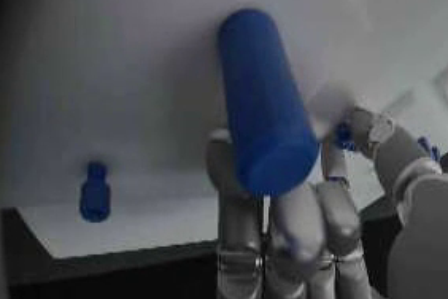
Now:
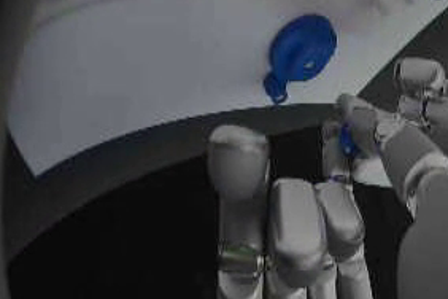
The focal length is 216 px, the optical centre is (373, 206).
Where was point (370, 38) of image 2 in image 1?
[370, 186]
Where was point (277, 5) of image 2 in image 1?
hidden
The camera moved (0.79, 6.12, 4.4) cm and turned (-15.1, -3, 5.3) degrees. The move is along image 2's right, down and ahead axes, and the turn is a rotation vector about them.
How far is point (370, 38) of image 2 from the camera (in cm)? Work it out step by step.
In image 1: (370, 186)
Lens distortion: too large to triangulate
Depth ≈ 21.8 cm
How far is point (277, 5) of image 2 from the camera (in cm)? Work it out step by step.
In image 1: hidden, so can't triangulate
Depth ≈ 12.0 cm
